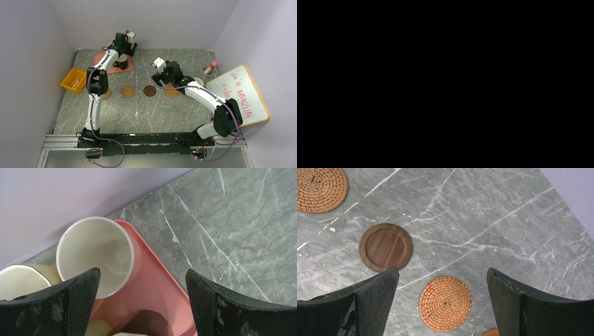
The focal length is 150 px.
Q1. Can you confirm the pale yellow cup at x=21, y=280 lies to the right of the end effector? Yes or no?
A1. no

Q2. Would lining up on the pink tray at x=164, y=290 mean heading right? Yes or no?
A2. yes

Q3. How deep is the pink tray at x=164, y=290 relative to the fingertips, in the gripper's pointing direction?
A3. Moving straight along its axis, the tool tip reaches the level of the pink tray at x=164, y=290 after 0.9 inches.

